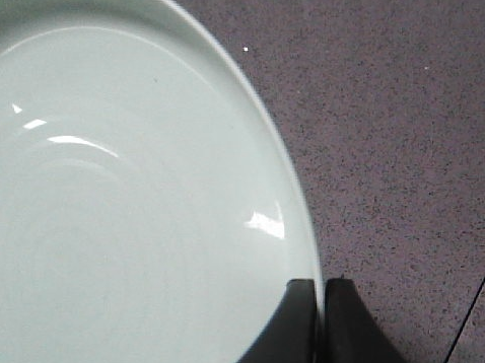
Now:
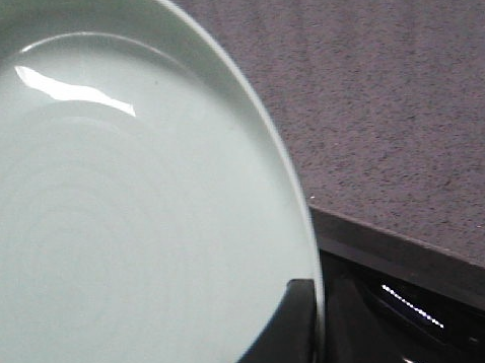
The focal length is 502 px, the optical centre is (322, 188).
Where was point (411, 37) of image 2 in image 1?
[308, 127]
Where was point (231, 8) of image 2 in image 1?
hidden
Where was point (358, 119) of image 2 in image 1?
hidden
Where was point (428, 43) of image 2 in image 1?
[324, 139]
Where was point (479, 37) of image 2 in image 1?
[380, 136]
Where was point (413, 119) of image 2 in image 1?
hidden
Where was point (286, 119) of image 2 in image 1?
hidden
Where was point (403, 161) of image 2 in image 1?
hidden
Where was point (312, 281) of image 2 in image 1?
on the gripper
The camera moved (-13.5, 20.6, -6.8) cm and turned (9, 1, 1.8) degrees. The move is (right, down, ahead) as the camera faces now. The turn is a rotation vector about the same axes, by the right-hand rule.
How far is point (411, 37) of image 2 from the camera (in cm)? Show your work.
In image 1: (308, 127)
Lens distortion: small
With the camera's turn undone = (308, 127) rotated by (-9, -1, -1.8) degrees = (299, 207)
Disparity in y = 207 - 37 = 170 px
Pixels from centre = 207 - 188 = 19 px
Depth = (focal length * move down - pixels from centre * move ahead) / disparity = (502 * 20.6 - 19 * (-6.8)) / 170 = (10341.2 - (-129.2)) / 170 = 10470.4 / 170 = 61.6 cm
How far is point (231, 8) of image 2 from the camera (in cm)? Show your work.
In image 1: hidden, so can't triangulate
Depth ~ 74.1 cm
